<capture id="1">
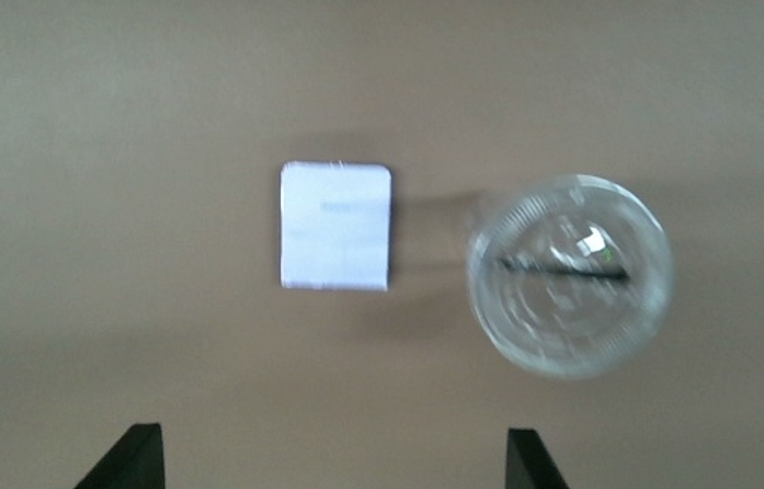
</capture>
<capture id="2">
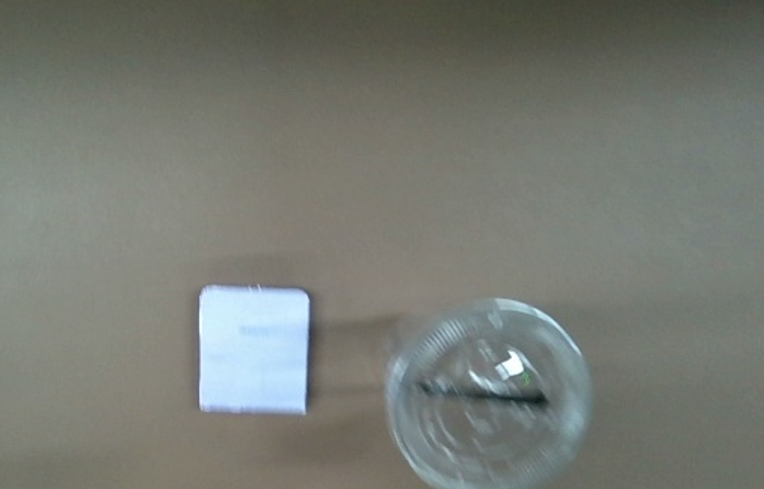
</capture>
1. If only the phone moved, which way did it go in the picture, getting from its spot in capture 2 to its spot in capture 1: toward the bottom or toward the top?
toward the top
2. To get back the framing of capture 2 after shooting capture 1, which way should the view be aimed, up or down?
up
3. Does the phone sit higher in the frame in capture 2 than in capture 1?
no
